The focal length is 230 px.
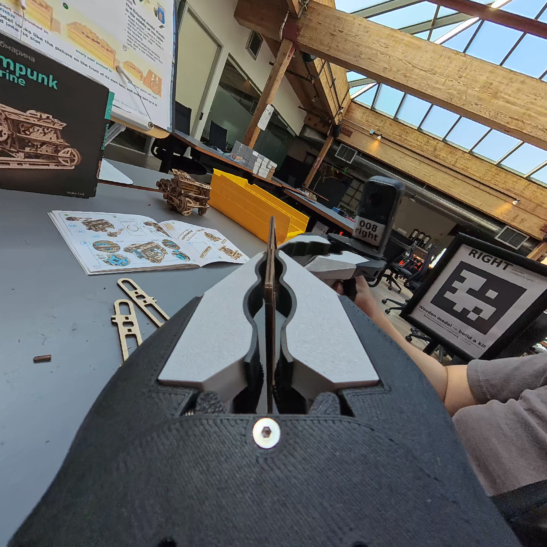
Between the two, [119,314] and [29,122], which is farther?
[29,122]

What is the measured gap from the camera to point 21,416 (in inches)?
5.44

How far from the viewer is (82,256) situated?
0.885 ft

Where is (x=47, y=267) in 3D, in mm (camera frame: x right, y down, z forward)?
(-232, -7, 236)

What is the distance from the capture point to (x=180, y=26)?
370.6cm

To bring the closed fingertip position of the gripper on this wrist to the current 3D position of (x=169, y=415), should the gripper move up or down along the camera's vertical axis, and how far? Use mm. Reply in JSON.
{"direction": "down", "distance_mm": 50}

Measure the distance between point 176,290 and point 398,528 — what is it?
0.999ft

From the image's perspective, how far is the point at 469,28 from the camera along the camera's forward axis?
12.927ft

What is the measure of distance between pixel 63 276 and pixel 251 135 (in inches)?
200.09

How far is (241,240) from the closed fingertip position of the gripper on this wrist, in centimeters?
44.4

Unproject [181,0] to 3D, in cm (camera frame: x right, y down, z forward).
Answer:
(-142.8, -420.8, 354.4)

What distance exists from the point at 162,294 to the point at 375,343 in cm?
27.0

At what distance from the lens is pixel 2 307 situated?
0.184 metres

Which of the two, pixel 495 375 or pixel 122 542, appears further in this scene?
pixel 495 375

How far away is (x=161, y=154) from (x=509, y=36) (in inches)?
224.32

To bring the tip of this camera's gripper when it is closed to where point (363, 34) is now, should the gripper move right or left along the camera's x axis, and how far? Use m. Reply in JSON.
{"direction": "right", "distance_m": 1.408}

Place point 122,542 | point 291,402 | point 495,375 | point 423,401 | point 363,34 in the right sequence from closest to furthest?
point 122,542, point 423,401, point 291,402, point 495,375, point 363,34

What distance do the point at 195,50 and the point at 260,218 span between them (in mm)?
5348

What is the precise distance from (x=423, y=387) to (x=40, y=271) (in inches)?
12.61

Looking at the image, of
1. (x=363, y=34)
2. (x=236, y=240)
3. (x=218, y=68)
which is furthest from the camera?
(x=218, y=68)

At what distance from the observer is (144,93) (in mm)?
465

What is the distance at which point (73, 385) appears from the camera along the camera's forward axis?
0.163m

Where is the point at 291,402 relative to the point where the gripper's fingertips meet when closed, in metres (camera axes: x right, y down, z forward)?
(0.017, 0.133, 0.058)

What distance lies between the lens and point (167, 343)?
0.248 ft

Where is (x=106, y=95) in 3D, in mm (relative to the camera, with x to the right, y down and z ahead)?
(-237, -252, 326)

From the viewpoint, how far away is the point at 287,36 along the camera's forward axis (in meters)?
3.989

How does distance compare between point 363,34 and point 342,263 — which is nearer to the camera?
point 342,263
